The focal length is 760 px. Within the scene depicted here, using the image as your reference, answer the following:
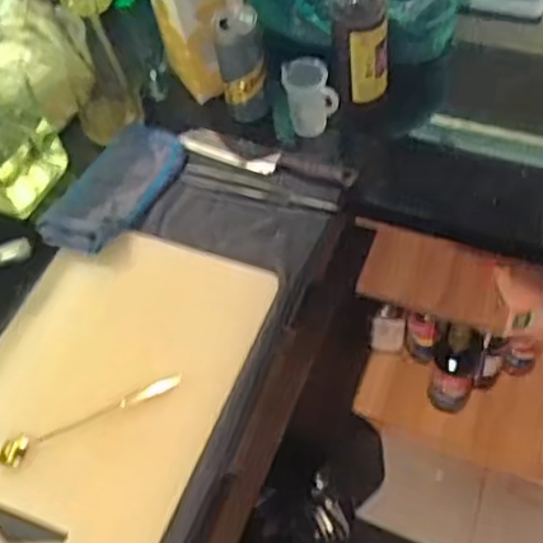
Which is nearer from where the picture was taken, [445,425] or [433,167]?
[433,167]

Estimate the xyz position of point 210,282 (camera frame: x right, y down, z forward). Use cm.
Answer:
(-6.5, 1.1, 83.1)

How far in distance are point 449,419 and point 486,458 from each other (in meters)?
0.103

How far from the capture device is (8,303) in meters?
0.856

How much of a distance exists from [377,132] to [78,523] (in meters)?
0.553

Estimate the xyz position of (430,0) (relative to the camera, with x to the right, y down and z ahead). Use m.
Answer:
(0.191, -0.325, 0.881)

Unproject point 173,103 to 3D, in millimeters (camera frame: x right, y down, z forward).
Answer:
(-168, -289, 1302)

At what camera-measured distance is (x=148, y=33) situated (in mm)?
1160

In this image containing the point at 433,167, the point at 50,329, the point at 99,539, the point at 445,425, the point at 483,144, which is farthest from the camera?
the point at 445,425

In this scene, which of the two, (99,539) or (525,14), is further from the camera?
(525,14)

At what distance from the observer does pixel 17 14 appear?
0.970m

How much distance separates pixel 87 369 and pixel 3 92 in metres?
0.331

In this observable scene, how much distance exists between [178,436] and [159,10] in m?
0.500

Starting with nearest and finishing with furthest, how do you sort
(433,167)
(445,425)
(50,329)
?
1. (50,329)
2. (433,167)
3. (445,425)

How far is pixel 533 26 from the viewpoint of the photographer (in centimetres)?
103.7

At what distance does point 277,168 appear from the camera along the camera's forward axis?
2.968 feet

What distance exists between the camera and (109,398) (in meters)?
0.775

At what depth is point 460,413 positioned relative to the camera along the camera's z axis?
1.465m

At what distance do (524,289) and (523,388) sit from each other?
51.2cm

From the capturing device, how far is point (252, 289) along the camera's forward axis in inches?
32.26

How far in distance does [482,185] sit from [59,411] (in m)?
0.606

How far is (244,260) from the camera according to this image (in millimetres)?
849

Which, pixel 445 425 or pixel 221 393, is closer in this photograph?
pixel 221 393
